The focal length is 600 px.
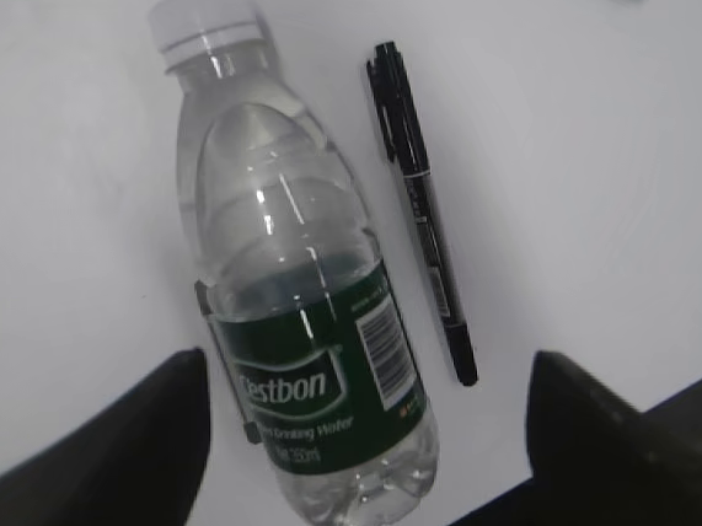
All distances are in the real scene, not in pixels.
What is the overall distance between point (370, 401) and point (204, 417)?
0.079 m

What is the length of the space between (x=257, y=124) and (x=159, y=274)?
78 mm

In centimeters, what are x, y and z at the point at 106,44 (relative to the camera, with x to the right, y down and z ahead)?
(-8.2, -7.4, 20.3)

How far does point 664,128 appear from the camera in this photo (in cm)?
25.0

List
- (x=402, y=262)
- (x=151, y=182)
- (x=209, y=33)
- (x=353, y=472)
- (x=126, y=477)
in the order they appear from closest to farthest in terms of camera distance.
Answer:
(x=126, y=477), (x=209, y=33), (x=353, y=472), (x=151, y=182), (x=402, y=262)

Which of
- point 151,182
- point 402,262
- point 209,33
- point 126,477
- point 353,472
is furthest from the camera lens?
point 402,262

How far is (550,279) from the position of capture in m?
0.254

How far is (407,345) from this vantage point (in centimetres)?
20.5

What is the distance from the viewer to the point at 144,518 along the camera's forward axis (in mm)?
92

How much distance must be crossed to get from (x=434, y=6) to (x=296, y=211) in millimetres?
104

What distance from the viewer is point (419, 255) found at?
24.1cm

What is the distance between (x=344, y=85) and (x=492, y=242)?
0.086 meters

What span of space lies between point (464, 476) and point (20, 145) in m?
0.216

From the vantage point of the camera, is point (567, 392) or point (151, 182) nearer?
point (567, 392)

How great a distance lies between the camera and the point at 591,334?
26.4 centimetres

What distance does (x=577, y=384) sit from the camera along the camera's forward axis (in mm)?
102

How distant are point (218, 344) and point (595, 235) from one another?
0.525 ft

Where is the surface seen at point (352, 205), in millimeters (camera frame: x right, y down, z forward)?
(0, -18, 188)

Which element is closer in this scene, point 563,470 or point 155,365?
point 563,470

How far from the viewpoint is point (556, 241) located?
0.824 feet

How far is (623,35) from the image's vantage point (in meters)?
0.238

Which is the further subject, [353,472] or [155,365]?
[155,365]

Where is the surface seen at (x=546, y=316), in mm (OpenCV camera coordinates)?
(83, 22, 257)
